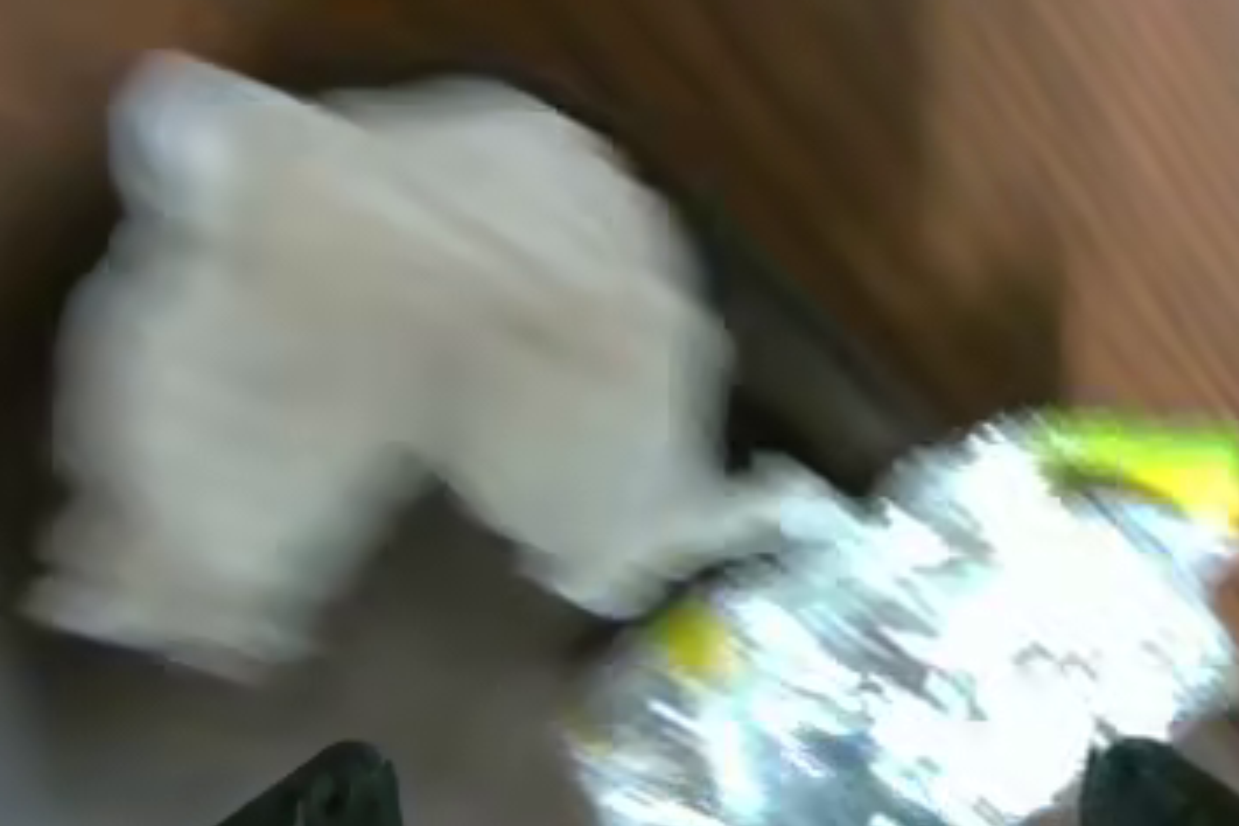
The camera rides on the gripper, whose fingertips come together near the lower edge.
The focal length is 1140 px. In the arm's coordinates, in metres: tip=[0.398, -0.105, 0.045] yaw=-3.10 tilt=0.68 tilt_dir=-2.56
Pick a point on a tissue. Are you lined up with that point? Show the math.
Tissue: at (362, 344)
Where the gripper would land if lowered straight down: (471, 628)
Offset right in the image: about -0.020 m
Offset up in the image: about 0.038 m
Image right, in the arm's axes = (cos(yaw), sin(yaw)) = (cos(-3.10), sin(-3.10)) = (-0.999, -0.042)
Image up, in the arm's axes = (-sin(yaw), cos(yaw)) = (0.042, -0.999)
Move = offset right * image right + offset up * image up = -0.020 * (-0.999, -0.042) + 0.038 * (0.042, -0.999) = (0.022, -0.037) m
Target = tip + move = (0.398, -0.105) + (0.022, -0.037) = (0.420, -0.142) m
Length of the move = sqrt(0.022^2 + (-0.037)^2) = 0.043 m
Lined up (within 0.02 m)? 0.043 >= 0.02, so no
